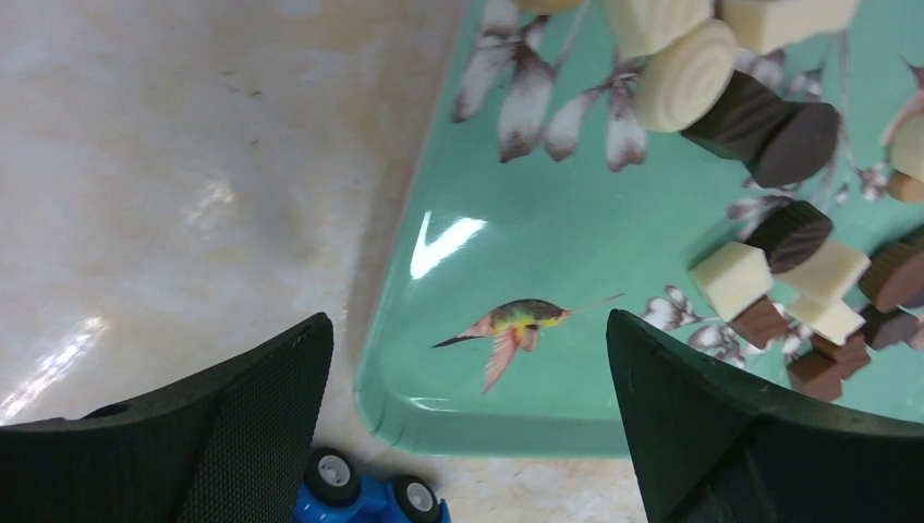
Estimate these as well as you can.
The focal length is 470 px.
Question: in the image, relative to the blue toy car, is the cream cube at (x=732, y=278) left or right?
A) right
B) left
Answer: A

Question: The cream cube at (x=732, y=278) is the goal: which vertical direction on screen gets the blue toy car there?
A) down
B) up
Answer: B

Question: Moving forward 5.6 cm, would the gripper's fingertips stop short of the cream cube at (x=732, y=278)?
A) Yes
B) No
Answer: B

